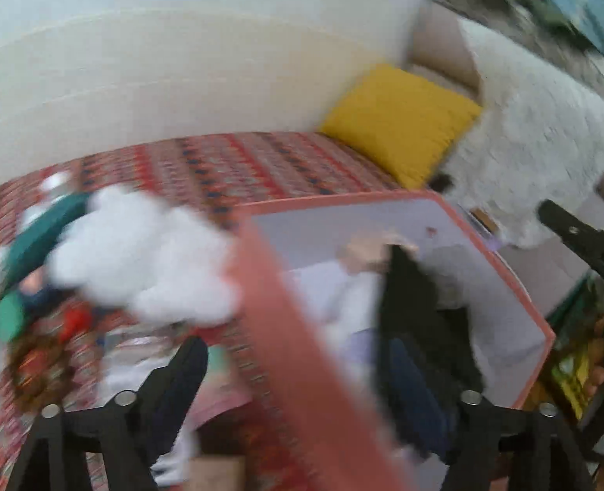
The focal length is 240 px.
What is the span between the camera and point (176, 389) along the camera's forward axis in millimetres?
68

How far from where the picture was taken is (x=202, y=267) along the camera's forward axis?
0.725 feet

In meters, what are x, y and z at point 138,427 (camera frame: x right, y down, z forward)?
(-0.048, 0.053, 0.045)

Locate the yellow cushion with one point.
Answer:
[398, 120]

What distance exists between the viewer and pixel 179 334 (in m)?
0.22

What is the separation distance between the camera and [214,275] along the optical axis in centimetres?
22.3

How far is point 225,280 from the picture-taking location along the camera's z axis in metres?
0.23

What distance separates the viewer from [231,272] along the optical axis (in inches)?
9.07

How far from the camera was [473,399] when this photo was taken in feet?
0.18

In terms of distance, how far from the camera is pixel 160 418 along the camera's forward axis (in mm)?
54
